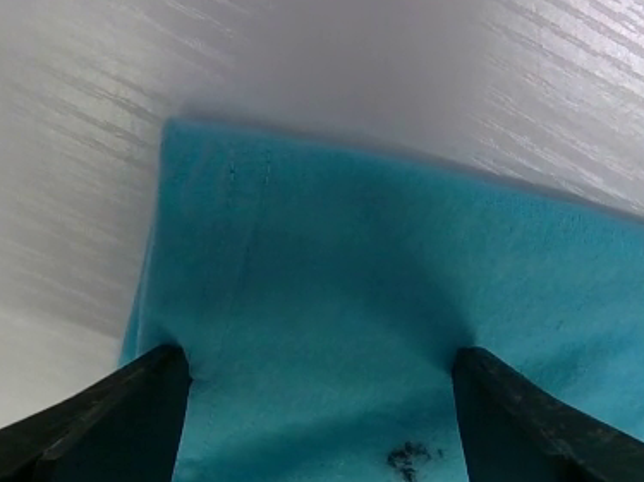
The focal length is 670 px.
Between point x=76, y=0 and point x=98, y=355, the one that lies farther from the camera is point x=98, y=355.
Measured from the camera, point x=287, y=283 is 5.5 in away.
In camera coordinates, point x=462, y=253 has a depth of 5.4 in.
